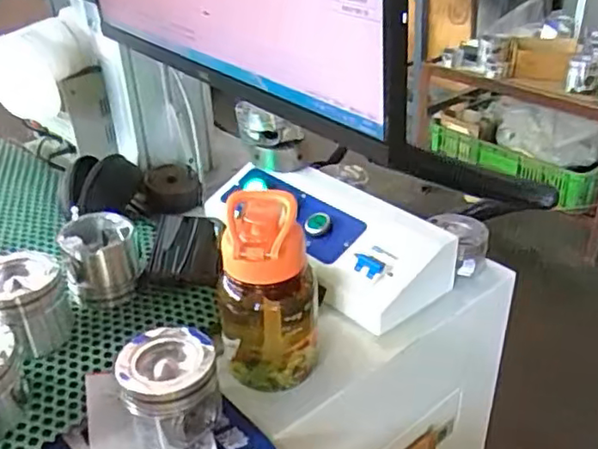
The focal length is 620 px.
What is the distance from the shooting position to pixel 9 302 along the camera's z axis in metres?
0.55

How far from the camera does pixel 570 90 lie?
1719 millimetres

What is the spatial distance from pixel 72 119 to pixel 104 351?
47.3cm

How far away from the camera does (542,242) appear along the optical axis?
1887 mm

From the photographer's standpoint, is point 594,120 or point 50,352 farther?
point 594,120

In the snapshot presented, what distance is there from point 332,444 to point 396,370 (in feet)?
0.31

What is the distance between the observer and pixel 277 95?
0.51 m

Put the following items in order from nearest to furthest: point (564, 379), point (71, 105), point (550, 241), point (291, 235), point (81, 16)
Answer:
point (291, 235)
point (81, 16)
point (71, 105)
point (564, 379)
point (550, 241)

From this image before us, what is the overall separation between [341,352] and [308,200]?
0.21 metres

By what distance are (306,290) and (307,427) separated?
4.85 inches

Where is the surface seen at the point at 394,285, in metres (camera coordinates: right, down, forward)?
(0.097, 0.062, 0.629)

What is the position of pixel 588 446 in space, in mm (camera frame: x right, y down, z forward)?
(777, 595, 1641)

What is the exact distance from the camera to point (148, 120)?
886 millimetres

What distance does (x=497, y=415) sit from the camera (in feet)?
5.68

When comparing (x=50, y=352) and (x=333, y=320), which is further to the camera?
(x=333, y=320)

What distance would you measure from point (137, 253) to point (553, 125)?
4.969ft

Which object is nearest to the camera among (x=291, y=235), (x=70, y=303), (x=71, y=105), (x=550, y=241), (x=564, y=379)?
(x=291, y=235)

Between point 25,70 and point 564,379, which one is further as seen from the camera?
point 564,379

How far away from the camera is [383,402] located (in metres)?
0.62

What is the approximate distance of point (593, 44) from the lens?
6.290 ft

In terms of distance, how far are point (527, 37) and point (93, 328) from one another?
1.73 m

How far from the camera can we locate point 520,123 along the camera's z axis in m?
1.91

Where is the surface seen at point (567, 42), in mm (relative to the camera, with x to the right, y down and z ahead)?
(788, -533, 1823)
